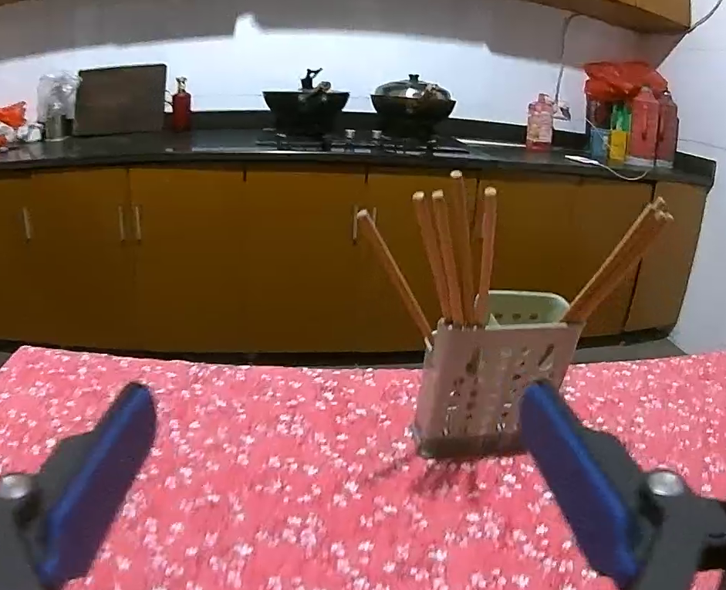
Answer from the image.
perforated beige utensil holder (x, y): <497, 390>
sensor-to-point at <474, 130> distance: 1982 mm
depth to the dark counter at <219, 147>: 1421 mm
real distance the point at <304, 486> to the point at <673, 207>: 1937 mm
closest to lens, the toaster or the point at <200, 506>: no toaster in this image
